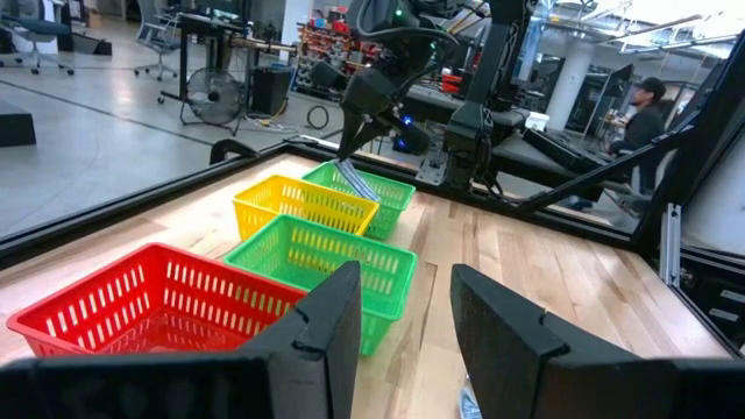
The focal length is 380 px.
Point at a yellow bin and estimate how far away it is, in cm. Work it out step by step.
Pixel: (283, 196)
Edges: (236, 209), (375, 202)
Size in the image = √((375 − 236)² + (209 − 202)²) = 139 px
Physical size ≈ 19.0 cm
Depth = focal length × physical size ÷ size in the image = 380 × 19.0 ÷ 139 = 51.9 cm
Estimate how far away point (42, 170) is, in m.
2.337
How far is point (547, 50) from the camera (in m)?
3.842
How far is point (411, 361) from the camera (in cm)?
39.1
